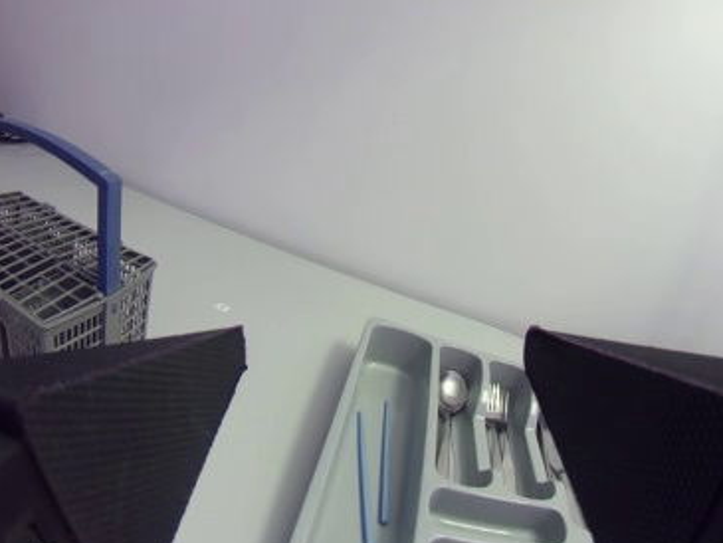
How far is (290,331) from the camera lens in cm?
58.1

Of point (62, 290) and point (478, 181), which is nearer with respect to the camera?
point (62, 290)

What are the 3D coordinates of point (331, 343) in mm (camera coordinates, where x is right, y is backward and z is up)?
(-39, -585, -95)

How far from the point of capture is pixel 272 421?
417mm

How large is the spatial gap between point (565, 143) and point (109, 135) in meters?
0.918

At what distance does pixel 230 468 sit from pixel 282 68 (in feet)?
2.155

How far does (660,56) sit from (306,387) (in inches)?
30.69

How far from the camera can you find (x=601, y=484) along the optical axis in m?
0.066

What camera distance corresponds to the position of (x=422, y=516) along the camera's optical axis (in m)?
0.304

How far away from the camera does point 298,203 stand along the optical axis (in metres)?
0.809

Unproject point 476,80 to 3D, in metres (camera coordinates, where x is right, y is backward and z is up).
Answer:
(0.190, -0.685, 0.317)

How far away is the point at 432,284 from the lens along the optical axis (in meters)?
0.810

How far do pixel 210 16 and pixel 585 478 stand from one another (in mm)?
899

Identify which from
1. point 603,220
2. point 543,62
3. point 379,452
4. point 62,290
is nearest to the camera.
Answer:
point 62,290

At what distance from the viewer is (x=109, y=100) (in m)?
0.817

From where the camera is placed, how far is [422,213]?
2.536ft

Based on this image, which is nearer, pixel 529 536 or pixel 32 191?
pixel 529 536

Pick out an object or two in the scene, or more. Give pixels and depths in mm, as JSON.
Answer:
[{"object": "basket", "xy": [32, 256], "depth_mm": 299}, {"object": "organizer", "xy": [393, 361], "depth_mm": 559}]
